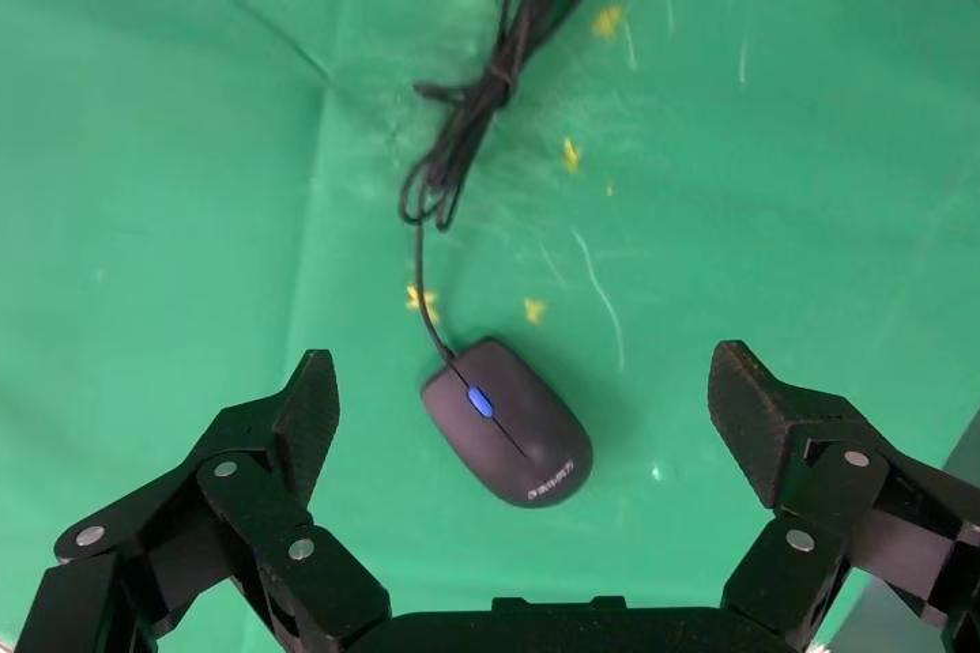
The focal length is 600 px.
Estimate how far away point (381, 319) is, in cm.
27.8
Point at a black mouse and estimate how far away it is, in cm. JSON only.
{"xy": [511, 427], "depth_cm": 29.5}
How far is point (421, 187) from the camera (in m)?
0.257
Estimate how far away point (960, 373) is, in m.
0.363
